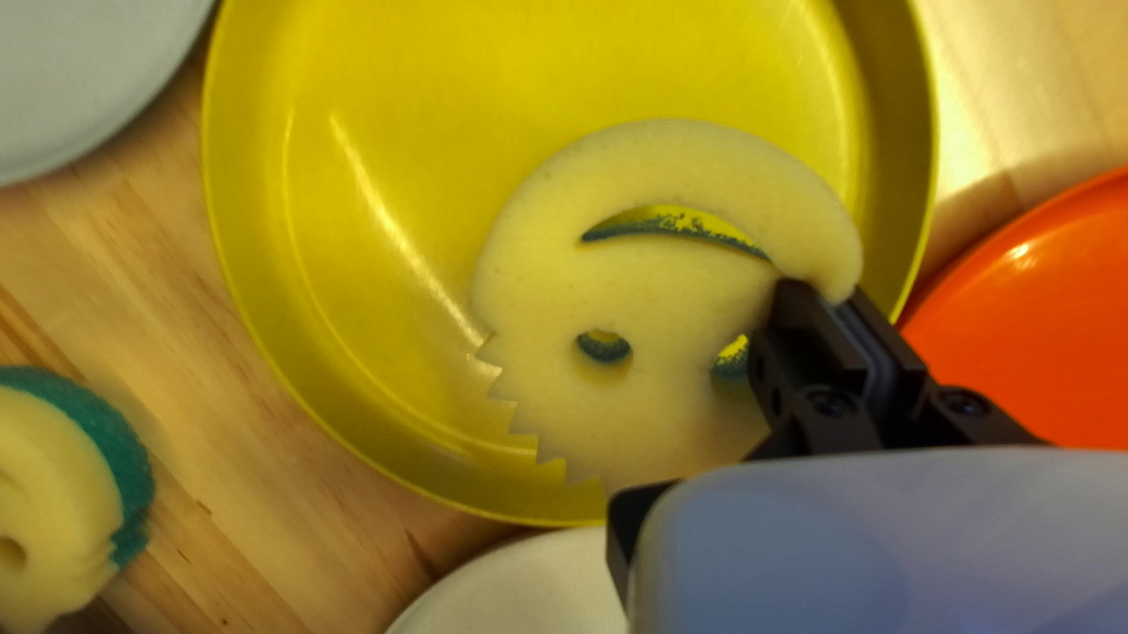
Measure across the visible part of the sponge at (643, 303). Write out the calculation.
True size ≈ 9.7 cm
Edge pixels: (551, 456), (748, 133)
Apparent size = √((748 - 551)² + (456 - 133)²) = 378 px
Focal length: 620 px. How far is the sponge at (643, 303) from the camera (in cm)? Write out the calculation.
Distance from the camera = focal length · true size / apparent size = 620 · 9.7 / 378 = 15.9 cm
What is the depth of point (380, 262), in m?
0.242
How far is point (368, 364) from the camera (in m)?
0.252
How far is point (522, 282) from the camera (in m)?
0.150
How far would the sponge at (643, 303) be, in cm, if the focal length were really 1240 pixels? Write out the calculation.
Distance from the camera = focal length · true size / apparent size = 1240 · 9.7 / 378 = 31.8 cm
